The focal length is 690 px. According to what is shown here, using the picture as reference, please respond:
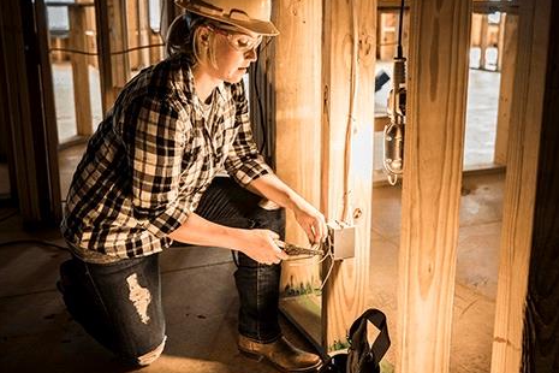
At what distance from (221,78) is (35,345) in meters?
1.14

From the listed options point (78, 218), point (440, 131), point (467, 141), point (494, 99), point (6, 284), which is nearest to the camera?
point (440, 131)

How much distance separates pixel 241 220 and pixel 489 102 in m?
5.70

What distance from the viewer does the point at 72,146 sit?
5.16 metres

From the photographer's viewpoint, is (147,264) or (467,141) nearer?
(147,264)

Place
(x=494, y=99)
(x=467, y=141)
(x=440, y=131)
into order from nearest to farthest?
(x=440, y=131) → (x=467, y=141) → (x=494, y=99)

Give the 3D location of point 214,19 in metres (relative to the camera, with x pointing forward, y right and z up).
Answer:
(1.71, -0.16, 0.41)

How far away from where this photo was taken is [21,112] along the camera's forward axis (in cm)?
324

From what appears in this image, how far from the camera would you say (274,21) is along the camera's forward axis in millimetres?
2207

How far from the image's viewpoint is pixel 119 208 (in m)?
1.91

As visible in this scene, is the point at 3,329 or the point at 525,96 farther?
the point at 3,329

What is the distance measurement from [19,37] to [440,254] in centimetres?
232

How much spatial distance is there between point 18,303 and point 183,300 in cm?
61

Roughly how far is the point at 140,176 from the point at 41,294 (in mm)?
1185

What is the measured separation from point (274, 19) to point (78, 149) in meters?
3.21

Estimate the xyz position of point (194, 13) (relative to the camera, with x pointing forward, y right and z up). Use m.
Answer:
(1.76, -0.22, 0.44)

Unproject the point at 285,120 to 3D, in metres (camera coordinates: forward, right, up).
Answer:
(2.35, 0.02, 0.22)

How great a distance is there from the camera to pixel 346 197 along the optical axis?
2019 millimetres

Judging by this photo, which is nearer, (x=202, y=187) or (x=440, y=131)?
(x=440, y=131)

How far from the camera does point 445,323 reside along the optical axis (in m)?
1.72

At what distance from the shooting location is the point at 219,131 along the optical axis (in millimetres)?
2016

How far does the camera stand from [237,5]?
1704 millimetres

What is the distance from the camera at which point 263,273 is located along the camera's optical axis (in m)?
2.13
